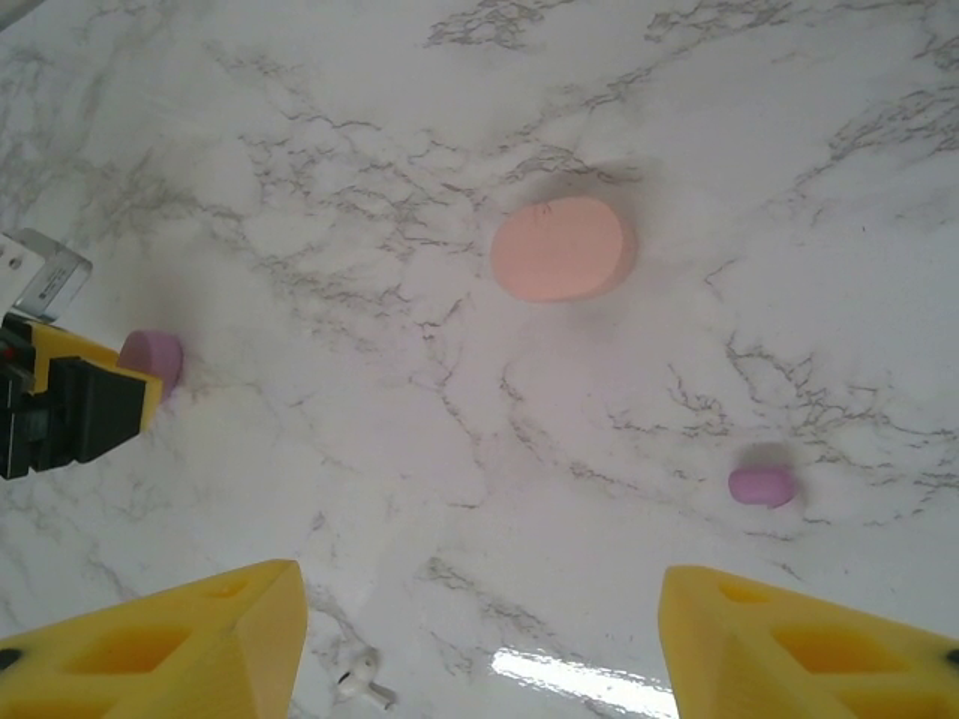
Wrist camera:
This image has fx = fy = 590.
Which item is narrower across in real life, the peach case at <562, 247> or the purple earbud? the purple earbud
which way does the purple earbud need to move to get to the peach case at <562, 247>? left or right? left
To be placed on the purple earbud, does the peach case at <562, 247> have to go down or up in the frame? down
